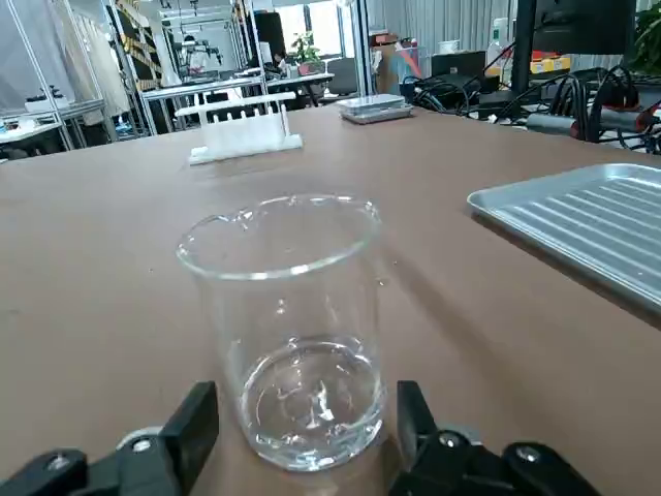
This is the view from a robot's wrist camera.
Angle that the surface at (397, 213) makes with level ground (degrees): 0
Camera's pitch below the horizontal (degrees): 25
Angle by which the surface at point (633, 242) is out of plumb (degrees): 89
